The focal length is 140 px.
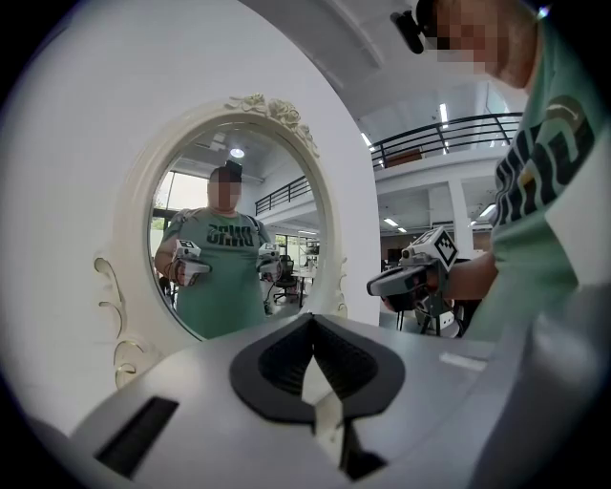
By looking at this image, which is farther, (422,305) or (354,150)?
(354,150)

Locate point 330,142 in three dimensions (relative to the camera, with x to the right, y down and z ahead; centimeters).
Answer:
(9.6, -41.3, 51.2)

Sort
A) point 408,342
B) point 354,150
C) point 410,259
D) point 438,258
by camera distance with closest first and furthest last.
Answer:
point 408,342 → point 438,258 → point 410,259 → point 354,150

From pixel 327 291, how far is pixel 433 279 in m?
0.308

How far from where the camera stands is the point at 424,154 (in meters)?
2.281

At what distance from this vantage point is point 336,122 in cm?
59.5

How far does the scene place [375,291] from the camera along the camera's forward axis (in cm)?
22.6

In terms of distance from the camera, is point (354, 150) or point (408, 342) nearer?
point (408, 342)

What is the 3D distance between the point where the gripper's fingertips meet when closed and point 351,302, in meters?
0.532

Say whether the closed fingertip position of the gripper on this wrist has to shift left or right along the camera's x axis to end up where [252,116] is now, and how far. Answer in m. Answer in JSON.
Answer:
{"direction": "left", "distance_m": 0.141}

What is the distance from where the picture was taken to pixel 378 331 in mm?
74

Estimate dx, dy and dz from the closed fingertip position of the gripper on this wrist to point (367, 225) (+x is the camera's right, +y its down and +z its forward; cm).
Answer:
(32.6, -15.4, 65.6)

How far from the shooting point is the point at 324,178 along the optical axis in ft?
1.460

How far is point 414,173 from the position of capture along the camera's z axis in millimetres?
2180

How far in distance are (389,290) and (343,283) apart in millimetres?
302

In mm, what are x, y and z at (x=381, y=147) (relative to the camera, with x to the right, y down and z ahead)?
(1714, -2232, 2750)

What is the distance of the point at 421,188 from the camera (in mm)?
2240

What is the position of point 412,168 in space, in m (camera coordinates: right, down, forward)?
(1.978, -1.414, 2.160)

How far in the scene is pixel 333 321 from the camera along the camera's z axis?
95mm

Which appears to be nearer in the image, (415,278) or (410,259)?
(415,278)

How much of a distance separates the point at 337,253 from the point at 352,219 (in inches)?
8.19

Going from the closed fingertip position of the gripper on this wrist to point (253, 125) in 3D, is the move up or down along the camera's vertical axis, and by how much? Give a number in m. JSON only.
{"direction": "up", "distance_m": 0.363}

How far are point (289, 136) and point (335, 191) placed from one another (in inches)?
9.55

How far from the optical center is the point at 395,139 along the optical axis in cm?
265.4

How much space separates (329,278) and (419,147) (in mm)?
3750

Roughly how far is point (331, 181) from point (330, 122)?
0.338m

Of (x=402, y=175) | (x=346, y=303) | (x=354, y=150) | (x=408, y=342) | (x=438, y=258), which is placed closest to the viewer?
(x=408, y=342)
